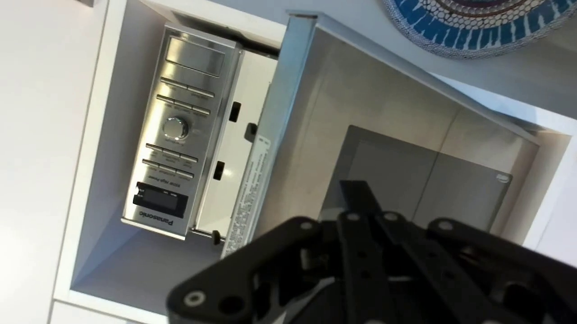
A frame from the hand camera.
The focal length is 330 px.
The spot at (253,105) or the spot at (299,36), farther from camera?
The spot at (253,105)
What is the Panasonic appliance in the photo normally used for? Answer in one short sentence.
It is normally used for heating or cooking food.
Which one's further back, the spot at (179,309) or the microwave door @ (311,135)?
The microwave door @ (311,135)
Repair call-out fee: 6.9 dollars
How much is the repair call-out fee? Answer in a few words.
6.9 dollars
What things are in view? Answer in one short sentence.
An open microwave in a white cubby, a blue patterned round item and a black gripper are in view.
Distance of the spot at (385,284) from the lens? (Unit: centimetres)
8.4 centimetres
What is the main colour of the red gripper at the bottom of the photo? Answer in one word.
Black
